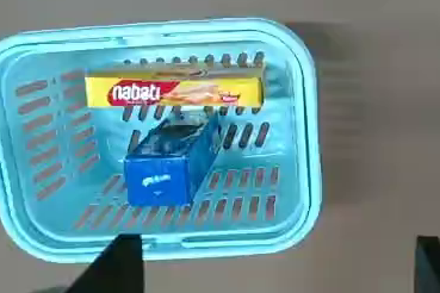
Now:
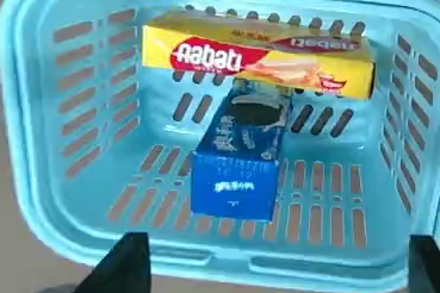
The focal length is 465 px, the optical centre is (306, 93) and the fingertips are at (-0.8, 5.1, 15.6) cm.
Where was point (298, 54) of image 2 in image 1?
[202, 80]
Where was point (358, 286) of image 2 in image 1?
[265, 245]
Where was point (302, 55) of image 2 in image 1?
[205, 80]
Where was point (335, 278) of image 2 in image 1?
[247, 241]
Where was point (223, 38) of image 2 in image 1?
[146, 77]
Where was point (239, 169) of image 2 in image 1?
[158, 166]
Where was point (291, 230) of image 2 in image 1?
[217, 215]
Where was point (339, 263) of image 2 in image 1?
[251, 232]
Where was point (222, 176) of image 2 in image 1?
[147, 173]
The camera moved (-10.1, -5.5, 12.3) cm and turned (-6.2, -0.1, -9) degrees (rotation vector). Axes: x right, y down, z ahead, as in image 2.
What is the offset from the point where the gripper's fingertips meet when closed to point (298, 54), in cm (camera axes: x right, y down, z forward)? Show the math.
Same point in image 1: (202, 80)
Lens distortion: small
Without the rotation = (202, 80) rotated by (6.2, 0.1, 9) degrees = (209, 13)
Shift in x = 209 - 298 = -89 px
Pixels from centre = 209 - 306 = -97 px
Depth = (focal length · move right - pixels from centre · move ahead) / shift = (465 · (-10.1) - (-97) · 12.3) / (-89) = (-4696.5 - (-1193.1)) / (-89) = -3503.4 / (-89) = 39.4 cm
Right of the camera = (x - centre x) · depth / focal length = (298 - 306) · 39.4 / 465 = -0.7 cm
Down from the camera = (y - centre y) · depth / focal length = (54 - 93) · 39.4 / 465 = -3.3 cm
Offset = (right, down, depth) - fingertips = (-0.7, -3.3, 39.4) - (-0.8, 5.1, 15.6) = (0.1, -8.4, 23.8) cm
Would closing now pinch that exact spot? no
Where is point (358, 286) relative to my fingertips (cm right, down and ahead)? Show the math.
Same point in image 1: (265, 245)
Lens distortion: small
Without the rotation = (265, 245) rotated by (6.2, 0.1, 9) degrees = (248, 183)
Shift in x = 248 - 358 = -110 px
Pixels from centre = 248 - 306 = -58 px
Depth = (focal length · move right - pixels from centre · move ahead) / shift = (465 · (-10.1) - (-58) · 12.3) / (-110) = (-4696.5 - (-713.4)) / (-110) = -3983.1 / (-110) = 36.2 cm
Right of the camera = (x - centre x) · depth / focal length = (358 - 306) · 36.2 / 465 = 4.0 cm
Down from the camera = (y - centre y) · depth / focal length = (286 - 93) · 36.2 / 465 = 15.0 cm
Offset = (right, down, depth) - fingertips = (4.0, 15.0, 36.2) - (-0.8, 5.1, 15.6) = (4.8, 9.9, 20.6) cm
Would closing now pinch that exact spot? no
